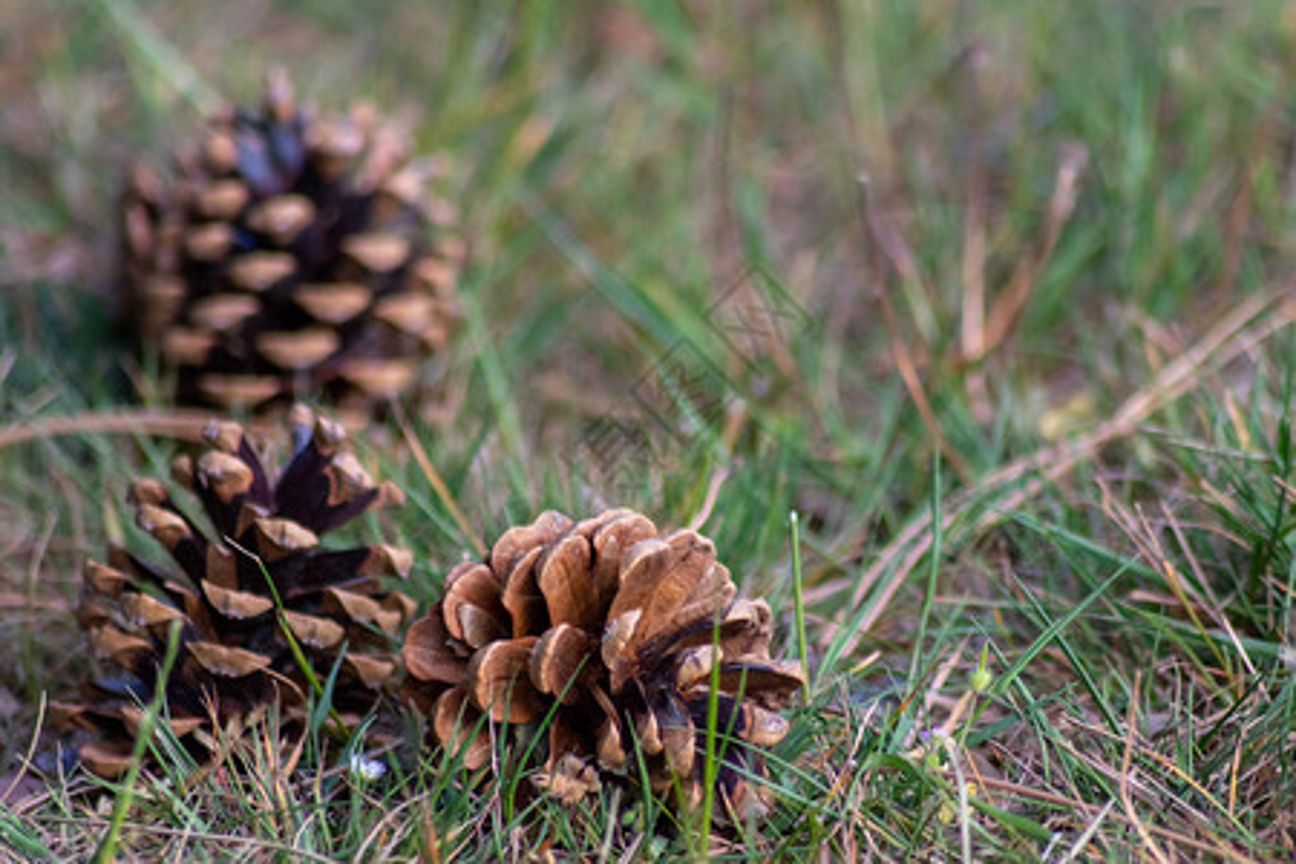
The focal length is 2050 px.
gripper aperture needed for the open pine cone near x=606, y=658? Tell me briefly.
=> Close to 5.5 cm.
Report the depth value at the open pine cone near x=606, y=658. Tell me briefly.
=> Somewhere near 29.1 cm.
